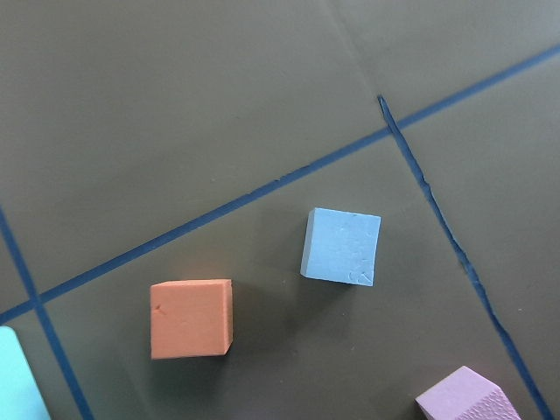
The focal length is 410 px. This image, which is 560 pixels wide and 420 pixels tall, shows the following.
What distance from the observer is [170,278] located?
1.346 ft

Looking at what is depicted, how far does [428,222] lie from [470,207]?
0.157ft

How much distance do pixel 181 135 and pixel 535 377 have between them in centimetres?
43.9

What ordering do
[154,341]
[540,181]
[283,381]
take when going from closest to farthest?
[154,341]
[283,381]
[540,181]

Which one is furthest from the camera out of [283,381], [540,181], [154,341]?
[540,181]

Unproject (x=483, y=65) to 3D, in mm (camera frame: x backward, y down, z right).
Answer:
(-442, -160, 221)

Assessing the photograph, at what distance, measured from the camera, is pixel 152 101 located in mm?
427

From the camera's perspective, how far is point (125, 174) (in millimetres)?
419

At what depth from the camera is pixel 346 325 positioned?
0.411 metres

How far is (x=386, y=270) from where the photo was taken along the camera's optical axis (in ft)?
1.367

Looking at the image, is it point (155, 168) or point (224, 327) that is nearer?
point (224, 327)

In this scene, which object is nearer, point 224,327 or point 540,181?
point 224,327

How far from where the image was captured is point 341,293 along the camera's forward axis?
1.356 feet

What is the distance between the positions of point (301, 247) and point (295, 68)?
19.0 cm

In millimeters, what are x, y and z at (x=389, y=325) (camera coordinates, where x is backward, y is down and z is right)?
(-411, 115, 110)

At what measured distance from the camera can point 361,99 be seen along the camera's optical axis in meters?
0.434

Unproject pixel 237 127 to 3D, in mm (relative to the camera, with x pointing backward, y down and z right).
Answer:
(-427, -89, -45)

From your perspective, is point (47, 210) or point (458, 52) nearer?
point (47, 210)

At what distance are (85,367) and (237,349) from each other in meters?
0.150

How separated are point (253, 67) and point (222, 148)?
0.093 metres

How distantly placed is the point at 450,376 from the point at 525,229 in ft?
0.562

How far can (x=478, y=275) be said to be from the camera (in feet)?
1.375

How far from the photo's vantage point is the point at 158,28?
1.426 feet
